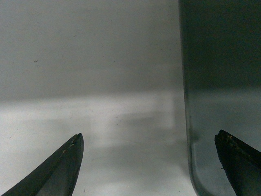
Query: Gripper-to-tray @ x=222, y=82 alignment offset, please. Answer in m. No need to be exact.
Result: right: 0.06 m / up: 0.02 m
Query: Robot, how far are your fingertips from the shelf board @ x=90, y=122, in m? No need to be exact.
Result: 0.04 m
Query: find the forward offset of the tray @ x=222, y=82 from the fingertips along the gripper's axis
Answer in m. No need to be exact.
Result: 0.03 m
